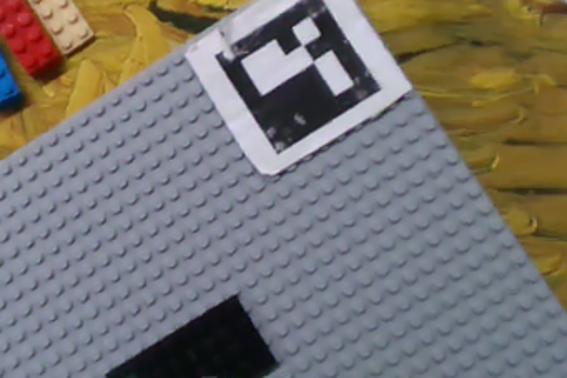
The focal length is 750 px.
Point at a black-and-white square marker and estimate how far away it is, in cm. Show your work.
Location: (296, 67)
Edges: (224, 118), (367, 23)
Size in pixels = √((367 − 224)² + (118 − 23)²) = 172 px
True size ≈ 7.0 cm
Depth = focal length × true size ÷ size in pixels = 750 × 7.0 ÷ 172 = 30.5 cm
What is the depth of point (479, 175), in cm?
30.5
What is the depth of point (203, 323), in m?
0.307
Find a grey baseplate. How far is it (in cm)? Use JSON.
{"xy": [127, 225], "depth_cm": 31.4}
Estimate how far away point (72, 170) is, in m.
0.316
